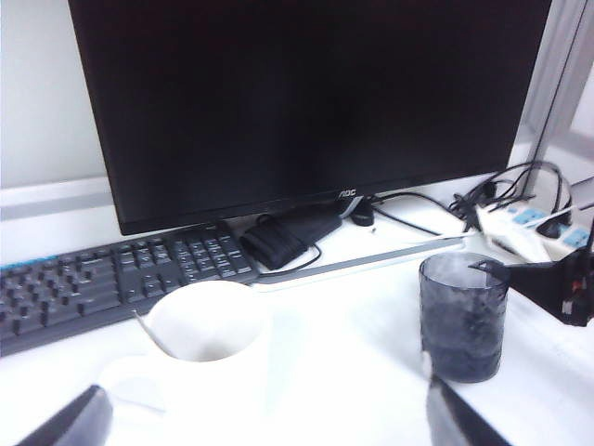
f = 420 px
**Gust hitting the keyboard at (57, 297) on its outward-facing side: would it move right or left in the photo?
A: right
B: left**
A: right

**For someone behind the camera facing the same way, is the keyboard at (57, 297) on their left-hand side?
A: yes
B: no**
A: yes

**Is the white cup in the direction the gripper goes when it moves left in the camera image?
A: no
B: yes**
B: yes

